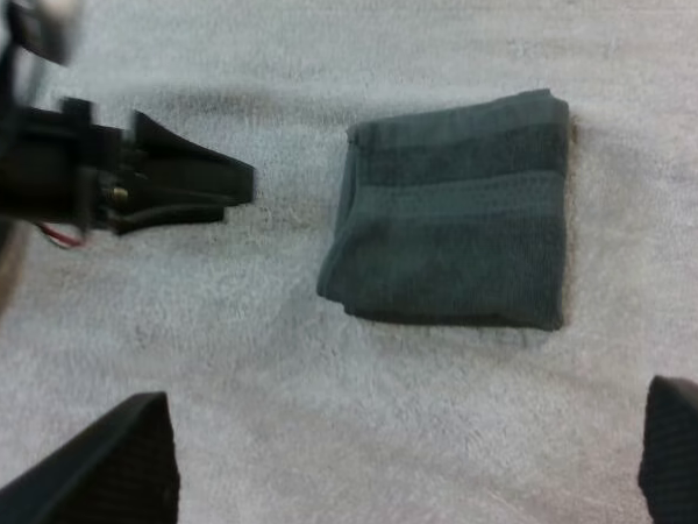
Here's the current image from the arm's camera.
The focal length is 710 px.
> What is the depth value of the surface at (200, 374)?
0.488 metres from the camera.
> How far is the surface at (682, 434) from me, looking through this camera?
Roughly 0.093 metres from the viewpoint.
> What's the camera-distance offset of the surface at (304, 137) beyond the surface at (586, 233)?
0.090 metres.
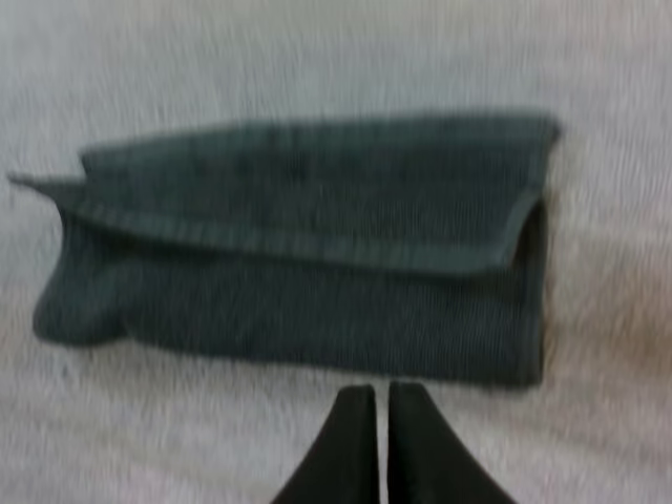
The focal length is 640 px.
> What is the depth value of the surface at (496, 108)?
0.300 metres from the camera.
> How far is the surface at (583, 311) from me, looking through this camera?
Roughly 0.277 metres from the viewpoint.
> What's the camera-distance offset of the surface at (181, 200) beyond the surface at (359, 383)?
0.054 metres.
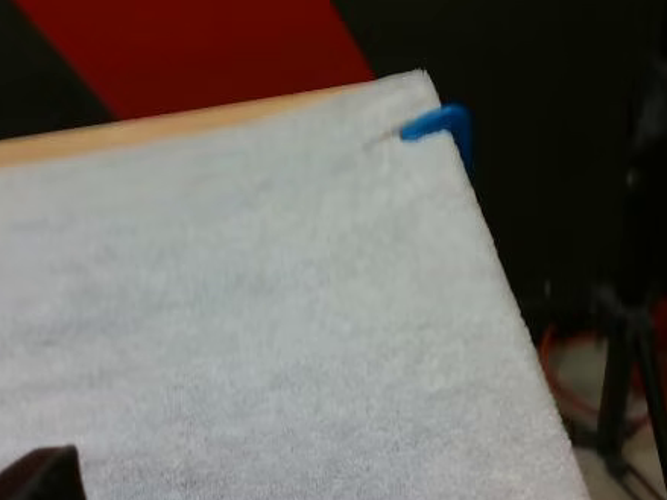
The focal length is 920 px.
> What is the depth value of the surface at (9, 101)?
1.068 metres from the camera.
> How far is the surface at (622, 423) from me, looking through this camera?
Roughly 1.278 metres from the viewpoint.
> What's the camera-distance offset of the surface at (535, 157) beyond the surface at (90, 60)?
0.172 metres.
